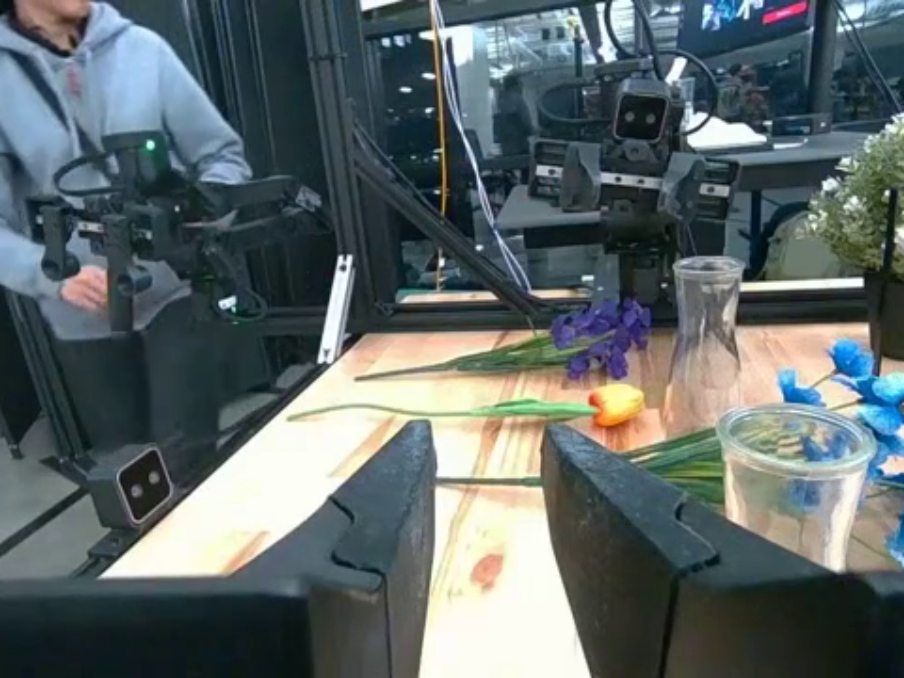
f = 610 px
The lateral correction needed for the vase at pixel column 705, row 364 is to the right.
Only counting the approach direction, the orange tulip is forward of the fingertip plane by 34.4 cm.
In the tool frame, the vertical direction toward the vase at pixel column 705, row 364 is down.
